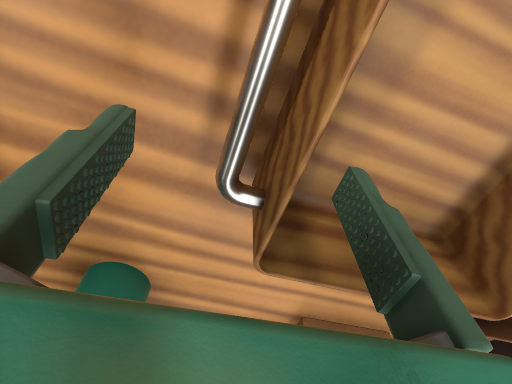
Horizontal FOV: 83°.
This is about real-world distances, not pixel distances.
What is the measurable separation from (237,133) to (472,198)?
0.615ft

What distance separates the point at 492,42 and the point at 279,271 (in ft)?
0.54

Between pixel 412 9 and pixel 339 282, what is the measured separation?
5.62 inches

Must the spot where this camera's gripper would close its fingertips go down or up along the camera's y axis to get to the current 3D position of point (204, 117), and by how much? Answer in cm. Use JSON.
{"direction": "up", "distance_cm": 3.0}

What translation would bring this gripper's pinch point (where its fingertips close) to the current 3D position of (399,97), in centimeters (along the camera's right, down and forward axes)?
(8.9, -3.8, 2.3)

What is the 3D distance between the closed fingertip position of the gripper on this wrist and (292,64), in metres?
0.07

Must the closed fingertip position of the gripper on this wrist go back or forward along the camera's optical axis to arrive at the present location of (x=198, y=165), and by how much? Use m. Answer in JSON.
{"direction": "forward", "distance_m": 0.059}

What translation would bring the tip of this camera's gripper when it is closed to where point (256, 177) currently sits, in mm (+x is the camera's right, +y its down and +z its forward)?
(6, 7, 43)

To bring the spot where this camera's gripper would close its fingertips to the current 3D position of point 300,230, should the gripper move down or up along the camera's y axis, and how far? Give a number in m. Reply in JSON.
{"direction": "down", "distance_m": 0.041}

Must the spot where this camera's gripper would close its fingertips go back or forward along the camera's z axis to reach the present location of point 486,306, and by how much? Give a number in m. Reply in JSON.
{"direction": "forward", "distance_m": 0.037}

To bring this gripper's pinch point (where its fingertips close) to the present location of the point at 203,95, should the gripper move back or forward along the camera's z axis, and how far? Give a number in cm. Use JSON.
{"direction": "forward", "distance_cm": 3.1}

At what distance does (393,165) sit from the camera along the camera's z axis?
0.638 ft

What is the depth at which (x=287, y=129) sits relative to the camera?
0.467ft

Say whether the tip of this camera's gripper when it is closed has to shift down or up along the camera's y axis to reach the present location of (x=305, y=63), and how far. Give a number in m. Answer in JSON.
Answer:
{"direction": "up", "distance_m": 0.046}

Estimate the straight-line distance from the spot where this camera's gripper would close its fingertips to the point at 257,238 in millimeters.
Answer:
40

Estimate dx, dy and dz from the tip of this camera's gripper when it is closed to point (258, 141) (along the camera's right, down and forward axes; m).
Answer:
(0.008, -0.017, 0.049)

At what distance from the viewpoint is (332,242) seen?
0.603ft

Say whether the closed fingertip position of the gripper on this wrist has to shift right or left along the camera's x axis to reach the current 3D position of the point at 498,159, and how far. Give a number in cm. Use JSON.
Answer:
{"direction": "right", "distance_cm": 16.7}

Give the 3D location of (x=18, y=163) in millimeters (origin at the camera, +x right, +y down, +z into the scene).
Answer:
(-163, -20, 200)

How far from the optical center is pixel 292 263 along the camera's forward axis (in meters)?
0.16
